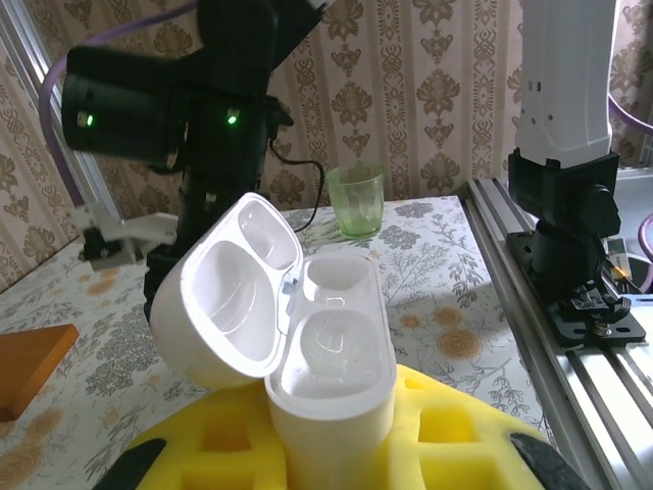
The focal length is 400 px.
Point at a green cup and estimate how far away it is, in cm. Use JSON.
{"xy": [354, 186], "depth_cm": 53.6}
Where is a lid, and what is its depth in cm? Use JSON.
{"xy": [235, 276], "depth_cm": 7.0}
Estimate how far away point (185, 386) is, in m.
0.380
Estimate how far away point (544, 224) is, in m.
0.398
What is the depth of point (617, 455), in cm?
26.6
